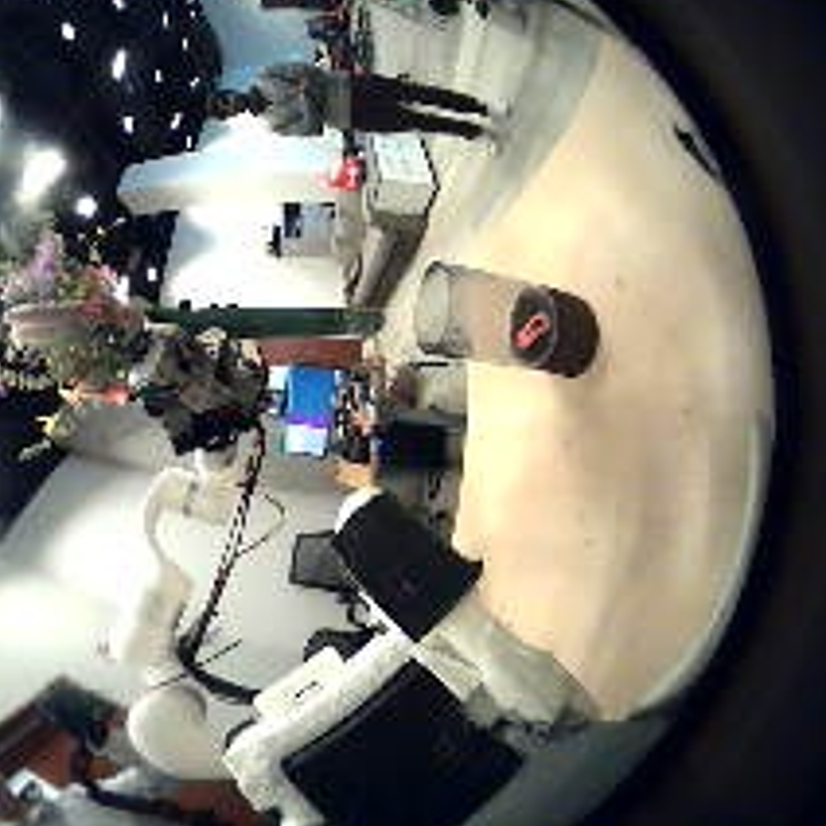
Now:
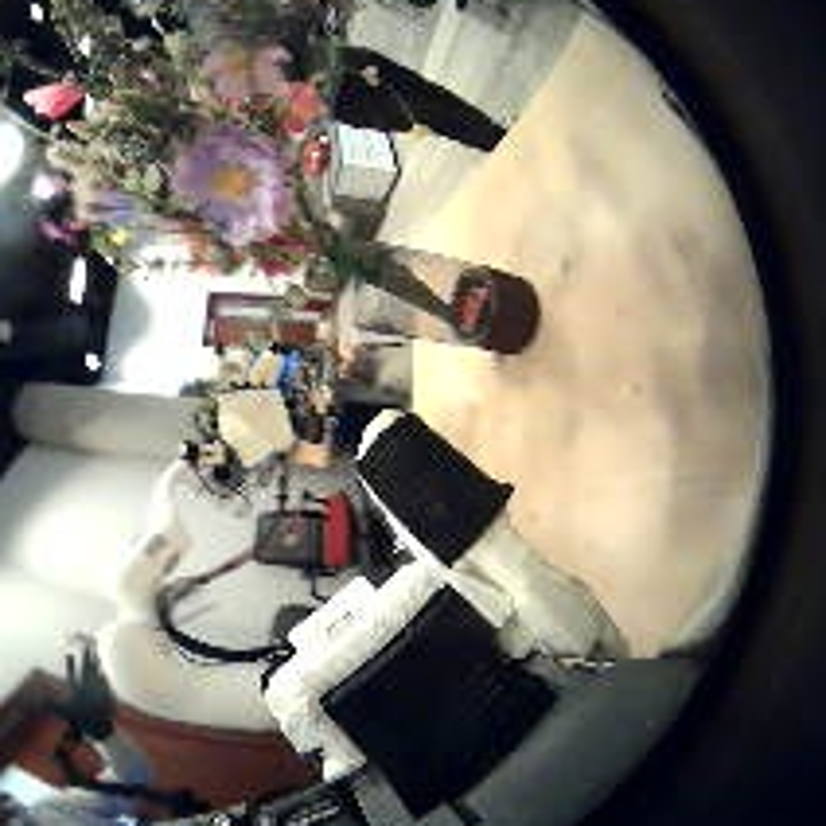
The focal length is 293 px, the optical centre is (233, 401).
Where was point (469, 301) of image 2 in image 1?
[529, 323]
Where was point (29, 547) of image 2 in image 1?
[62, 555]
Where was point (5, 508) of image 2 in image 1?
[42, 515]
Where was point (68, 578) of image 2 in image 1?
[100, 589]
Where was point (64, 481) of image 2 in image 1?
[103, 492]
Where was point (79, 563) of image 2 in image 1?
[113, 574]
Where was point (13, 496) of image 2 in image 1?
[51, 505]
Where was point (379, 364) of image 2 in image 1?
[423, 384]
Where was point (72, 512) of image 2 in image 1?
[108, 523]
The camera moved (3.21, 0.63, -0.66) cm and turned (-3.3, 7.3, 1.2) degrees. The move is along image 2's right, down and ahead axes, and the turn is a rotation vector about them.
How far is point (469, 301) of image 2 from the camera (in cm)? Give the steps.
Same point in image 1: (529, 323)
Lens distortion: too large to triangulate
Depth by eye ≈ 28.2 cm
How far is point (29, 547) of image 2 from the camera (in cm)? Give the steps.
Same point in image 1: (62, 555)
Lens distortion: too large to triangulate
Depth by eye ≈ 186.8 cm
